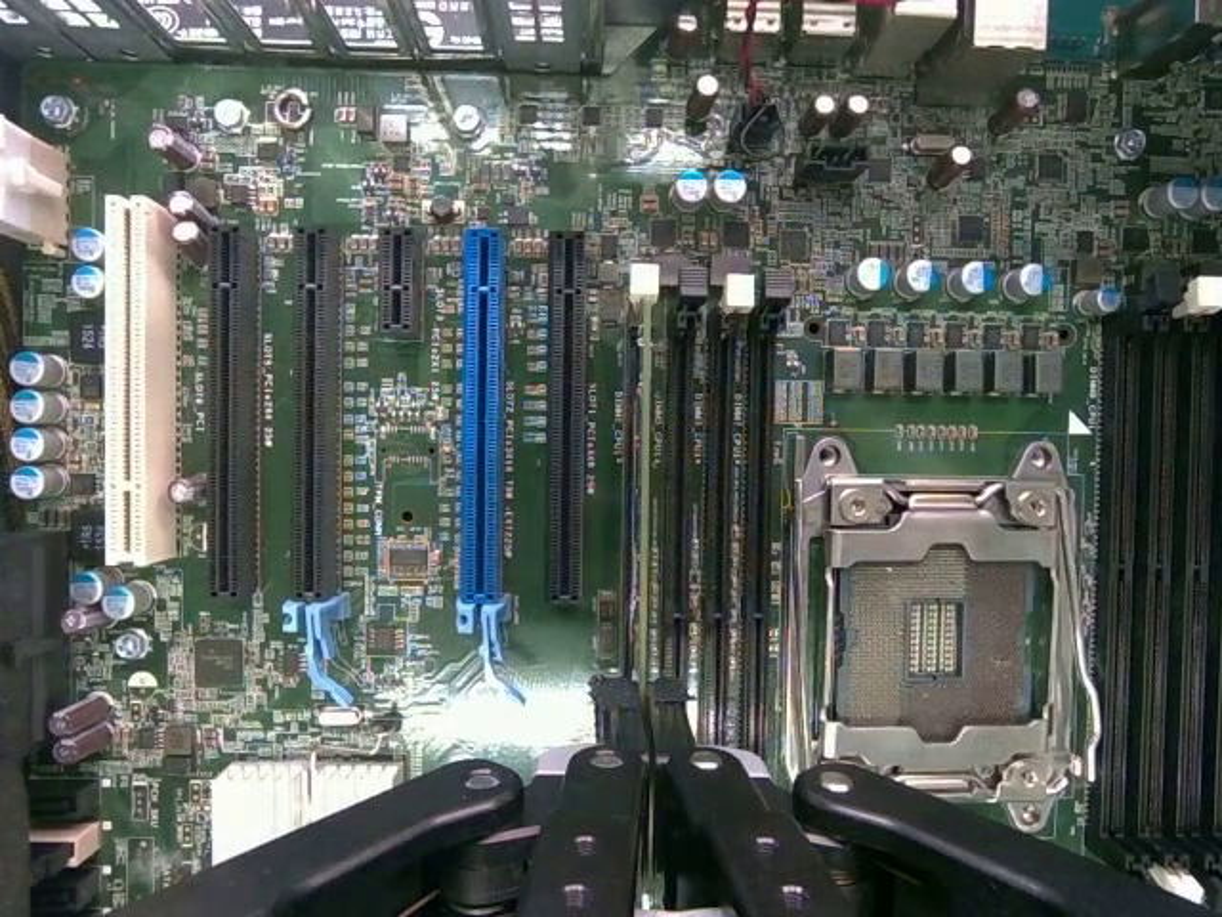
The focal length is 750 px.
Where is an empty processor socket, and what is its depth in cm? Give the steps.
Pixel: (938, 612)
Edges: (788, 631), (1084, 637)
Size in pixels = sqrt((1084 - 788)^2 + (637 - 631)^2) = 296 px
Actual size ≈ 7.6 cm
Depth = focal length * actual size / size in pixels = 750 * 7.6 / 296 = 19.3 cm
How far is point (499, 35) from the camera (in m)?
0.173
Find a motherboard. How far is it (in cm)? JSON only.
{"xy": [401, 497], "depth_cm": 18.9}
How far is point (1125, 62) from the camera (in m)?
0.192
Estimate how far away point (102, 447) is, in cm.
18.6
